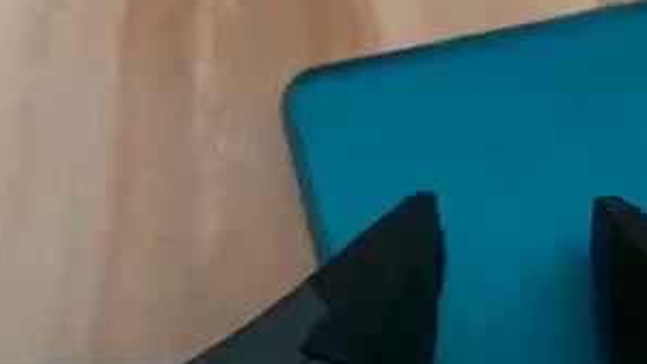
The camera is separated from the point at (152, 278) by 12 cm.
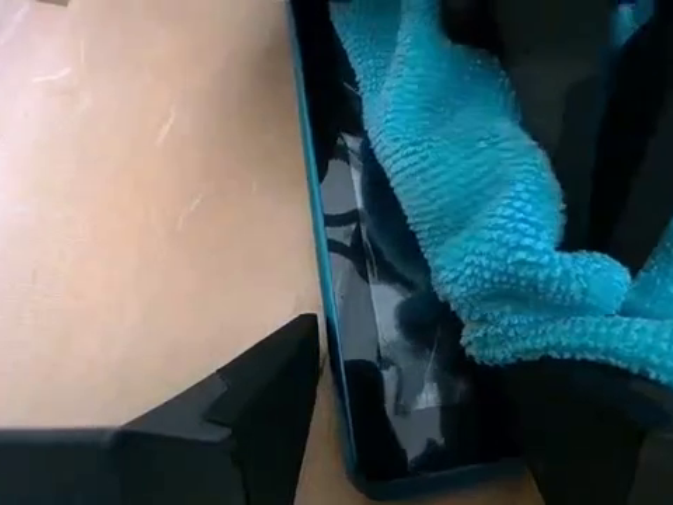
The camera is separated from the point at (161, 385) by 11 cm.
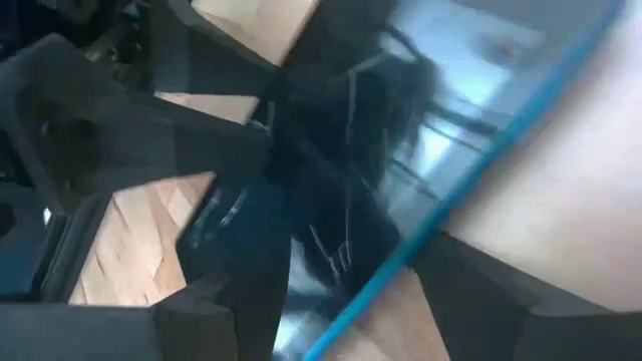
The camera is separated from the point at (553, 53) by 8 cm.
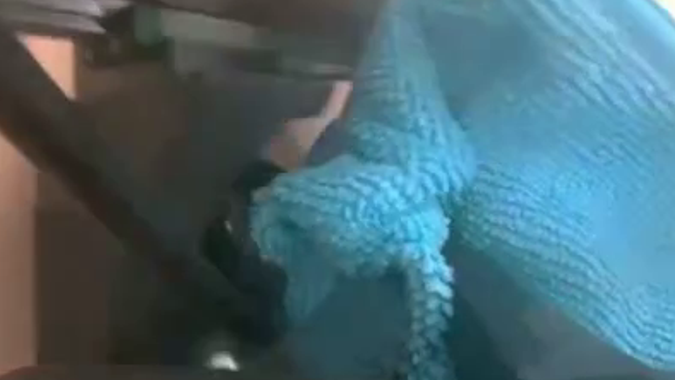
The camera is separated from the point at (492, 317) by 7 cm.
